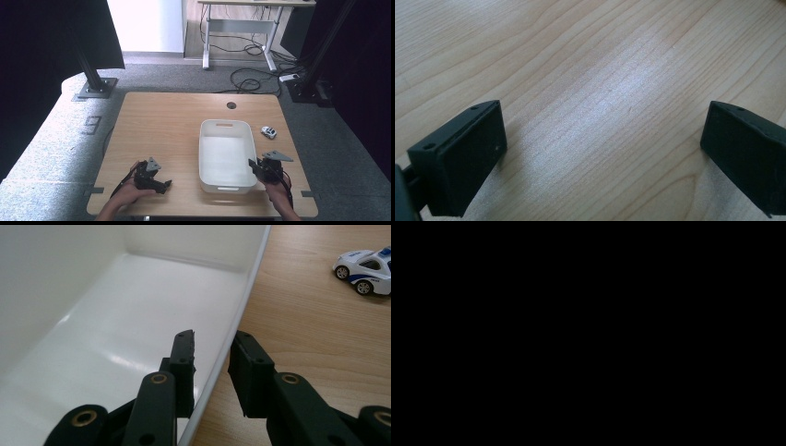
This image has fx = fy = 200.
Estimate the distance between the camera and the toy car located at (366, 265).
about 19.7 centimetres

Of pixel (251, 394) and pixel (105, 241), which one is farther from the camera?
pixel (105, 241)

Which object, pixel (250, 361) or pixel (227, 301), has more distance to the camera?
pixel (227, 301)

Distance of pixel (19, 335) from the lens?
about 19.0 centimetres

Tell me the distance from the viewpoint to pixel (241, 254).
about 23.5 centimetres

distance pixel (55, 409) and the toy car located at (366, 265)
about 31.9 centimetres

